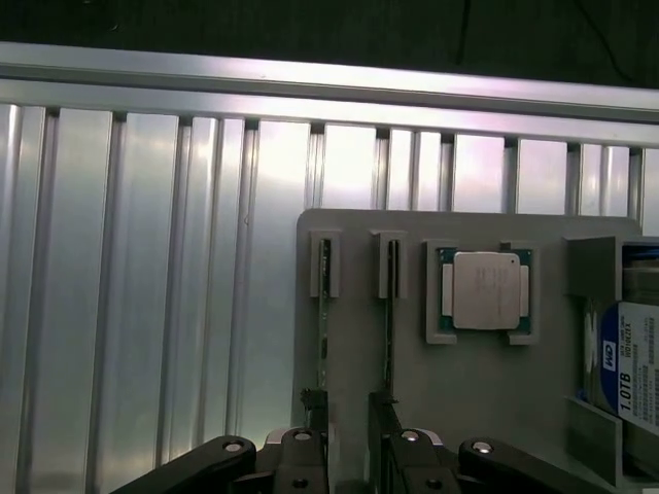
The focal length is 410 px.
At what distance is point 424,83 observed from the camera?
0.249m

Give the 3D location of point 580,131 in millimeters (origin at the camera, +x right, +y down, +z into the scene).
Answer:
(157, -75, 251)

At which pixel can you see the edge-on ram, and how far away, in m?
[322,329], 0.222 m

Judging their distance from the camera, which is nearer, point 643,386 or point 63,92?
point 643,386

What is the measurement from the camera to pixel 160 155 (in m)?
0.242

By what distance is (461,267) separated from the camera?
22.4cm

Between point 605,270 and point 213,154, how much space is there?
22.7cm

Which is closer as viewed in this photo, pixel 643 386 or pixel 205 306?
pixel 643 386

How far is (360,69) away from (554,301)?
0.182 m

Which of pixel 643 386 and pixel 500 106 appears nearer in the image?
pixel 643 386

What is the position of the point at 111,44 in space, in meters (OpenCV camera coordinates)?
(-0.588, -0.561, 1.086)

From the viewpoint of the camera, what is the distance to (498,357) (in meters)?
0.236

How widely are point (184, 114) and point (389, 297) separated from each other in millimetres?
164

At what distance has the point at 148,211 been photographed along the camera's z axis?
0.241 meters

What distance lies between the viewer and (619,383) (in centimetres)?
20.5

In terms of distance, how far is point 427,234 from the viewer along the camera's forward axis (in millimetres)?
238

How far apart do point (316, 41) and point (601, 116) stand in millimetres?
1013

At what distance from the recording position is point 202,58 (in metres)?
0.245
